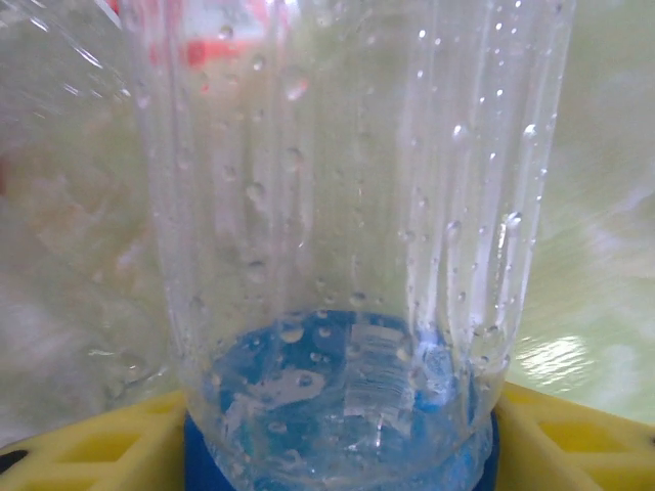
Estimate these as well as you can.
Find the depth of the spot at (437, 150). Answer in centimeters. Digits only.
14.2

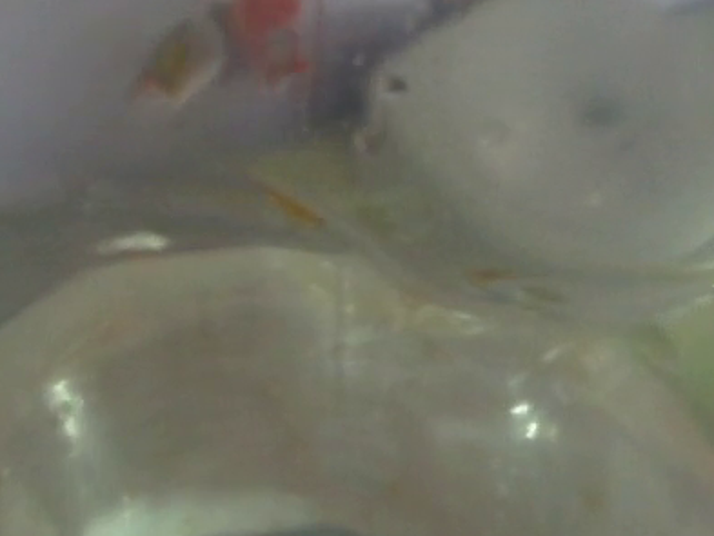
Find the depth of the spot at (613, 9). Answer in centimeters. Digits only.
50.9

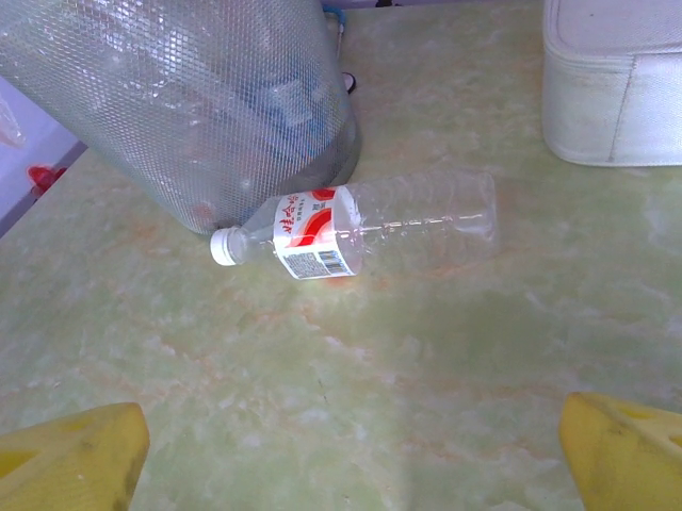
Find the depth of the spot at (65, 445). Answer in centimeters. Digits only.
7.1

